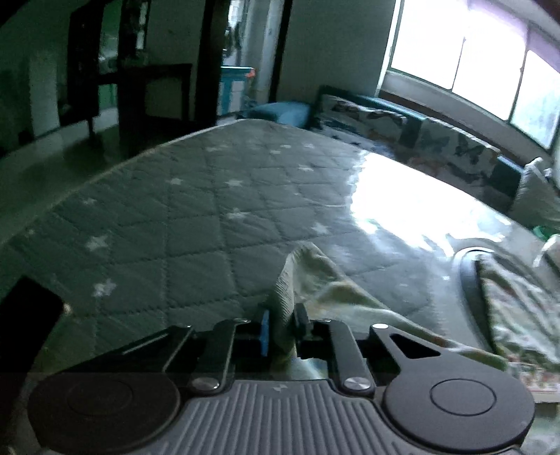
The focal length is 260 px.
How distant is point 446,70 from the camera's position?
1.707m

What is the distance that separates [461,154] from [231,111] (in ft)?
8.980

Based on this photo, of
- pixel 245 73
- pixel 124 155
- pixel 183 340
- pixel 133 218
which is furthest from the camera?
pixel 245 73

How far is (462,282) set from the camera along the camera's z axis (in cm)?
24.5

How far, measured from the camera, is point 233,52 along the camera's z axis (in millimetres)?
2985

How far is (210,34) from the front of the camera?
1748mm

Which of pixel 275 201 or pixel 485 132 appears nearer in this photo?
pixel 275 201

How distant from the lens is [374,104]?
1.536 m

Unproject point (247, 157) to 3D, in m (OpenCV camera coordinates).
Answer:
(-0.054, -0.139, 0.393)

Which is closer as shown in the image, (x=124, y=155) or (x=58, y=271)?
(x=58, y=271)

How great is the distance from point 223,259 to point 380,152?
1547 millimetres

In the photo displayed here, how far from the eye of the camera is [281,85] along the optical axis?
1.793 m

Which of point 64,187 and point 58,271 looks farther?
point 64,187

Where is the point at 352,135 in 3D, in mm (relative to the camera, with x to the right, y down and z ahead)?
(449, -703, 1513)

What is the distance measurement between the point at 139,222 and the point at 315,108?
172.4cm

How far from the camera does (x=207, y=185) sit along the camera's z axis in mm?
309

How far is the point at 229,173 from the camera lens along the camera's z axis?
34.3cm

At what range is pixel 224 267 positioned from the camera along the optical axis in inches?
8.28

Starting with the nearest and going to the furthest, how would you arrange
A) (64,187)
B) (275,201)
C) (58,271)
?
(58,271) < (275,201) < (64,187)

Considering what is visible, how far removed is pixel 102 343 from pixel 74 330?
2.9cm

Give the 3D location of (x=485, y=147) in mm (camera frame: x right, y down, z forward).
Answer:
(1379, -668, 1268)

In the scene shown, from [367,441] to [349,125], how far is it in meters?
1.772

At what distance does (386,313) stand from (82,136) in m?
3.733
